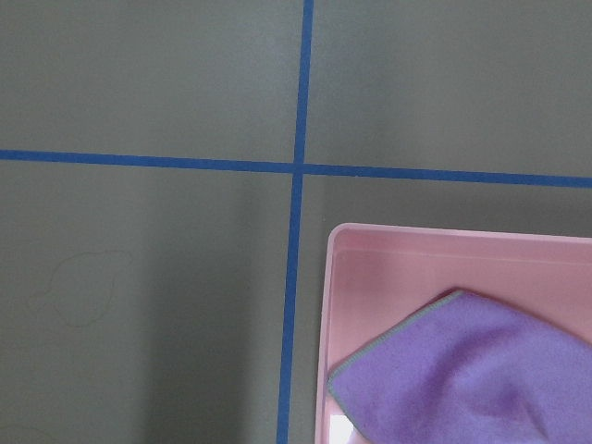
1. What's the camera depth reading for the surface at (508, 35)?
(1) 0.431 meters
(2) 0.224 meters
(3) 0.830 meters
1
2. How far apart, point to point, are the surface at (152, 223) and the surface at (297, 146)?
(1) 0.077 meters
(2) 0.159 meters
2
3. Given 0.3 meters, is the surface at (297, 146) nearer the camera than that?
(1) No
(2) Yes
1
